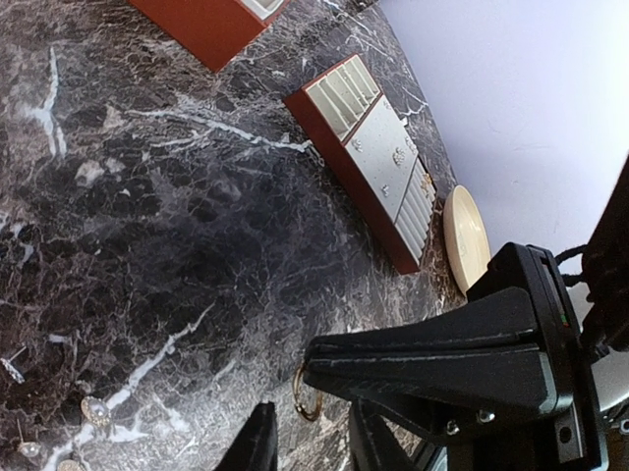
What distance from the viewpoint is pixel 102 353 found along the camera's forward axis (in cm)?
13.1

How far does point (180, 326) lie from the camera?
6.49 inches

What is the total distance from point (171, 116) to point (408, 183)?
10.25 inches

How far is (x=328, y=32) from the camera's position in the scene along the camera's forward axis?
0.37 metres

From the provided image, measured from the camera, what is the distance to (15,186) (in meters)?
0.11

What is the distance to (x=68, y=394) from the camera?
11.3cm

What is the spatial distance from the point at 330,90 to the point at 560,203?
1.811ft

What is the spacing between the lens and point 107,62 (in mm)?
159

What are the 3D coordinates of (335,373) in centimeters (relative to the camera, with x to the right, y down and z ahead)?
(0.9, 4.2, 9.8)

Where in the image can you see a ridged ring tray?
(378, 147)

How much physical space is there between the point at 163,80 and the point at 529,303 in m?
0.23

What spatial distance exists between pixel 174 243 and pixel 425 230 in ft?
0.93

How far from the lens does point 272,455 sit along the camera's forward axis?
0.07 meters

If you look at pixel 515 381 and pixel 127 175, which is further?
pixel 127 175

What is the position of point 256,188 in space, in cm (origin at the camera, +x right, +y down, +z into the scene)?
(-3.4, -3.3, 22.6)

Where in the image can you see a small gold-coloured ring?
[307,394]

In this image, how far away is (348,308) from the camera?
0.27 meters

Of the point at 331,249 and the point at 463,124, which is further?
the point at 463,124

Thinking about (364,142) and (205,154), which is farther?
(364,142)
